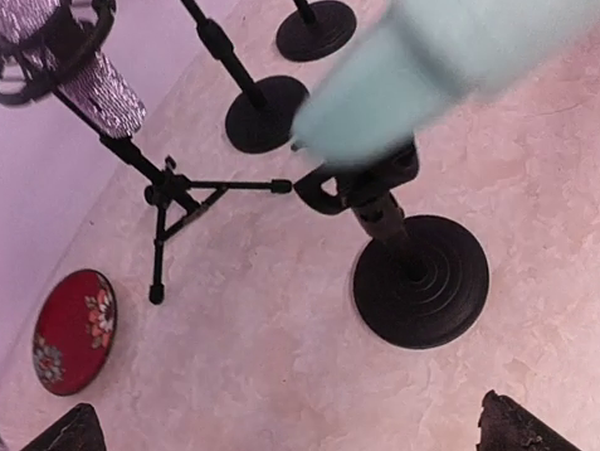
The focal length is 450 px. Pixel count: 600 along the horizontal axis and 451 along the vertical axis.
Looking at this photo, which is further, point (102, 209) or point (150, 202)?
point (102, 209)

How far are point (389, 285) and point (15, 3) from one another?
32.9 cm

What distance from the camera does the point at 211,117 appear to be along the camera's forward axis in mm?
563

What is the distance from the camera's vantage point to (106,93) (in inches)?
10.56

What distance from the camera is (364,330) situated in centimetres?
35.8

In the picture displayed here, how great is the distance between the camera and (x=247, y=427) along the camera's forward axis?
0.358 meters

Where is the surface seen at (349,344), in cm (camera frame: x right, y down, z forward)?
(4.1, 9.8, 35.8)

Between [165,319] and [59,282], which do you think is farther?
[59,282]

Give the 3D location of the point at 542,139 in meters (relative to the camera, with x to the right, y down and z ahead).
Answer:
(0.224, -0.077, 0.363)

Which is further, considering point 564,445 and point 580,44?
point 580,44

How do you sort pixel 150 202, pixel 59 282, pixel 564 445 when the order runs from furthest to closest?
pixel 59 282, pixel 150 202, pixel 564 445

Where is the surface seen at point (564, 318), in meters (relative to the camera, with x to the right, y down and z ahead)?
(0.201, 0.071, 0.293)

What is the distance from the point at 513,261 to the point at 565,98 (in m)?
0.178

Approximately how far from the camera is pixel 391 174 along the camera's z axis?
195 millimetres

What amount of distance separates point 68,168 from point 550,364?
586 millimetres

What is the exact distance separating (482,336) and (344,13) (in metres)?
0.432

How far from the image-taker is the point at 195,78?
62.5 cm

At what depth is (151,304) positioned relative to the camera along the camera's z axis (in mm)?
462

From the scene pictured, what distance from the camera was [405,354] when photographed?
335 mm

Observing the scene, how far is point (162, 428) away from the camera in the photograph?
1.274 feet

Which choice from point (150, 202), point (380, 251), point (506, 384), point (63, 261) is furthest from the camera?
point (63, 261)

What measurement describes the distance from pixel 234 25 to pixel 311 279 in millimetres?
457

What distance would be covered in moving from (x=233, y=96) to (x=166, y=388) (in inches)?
14.55
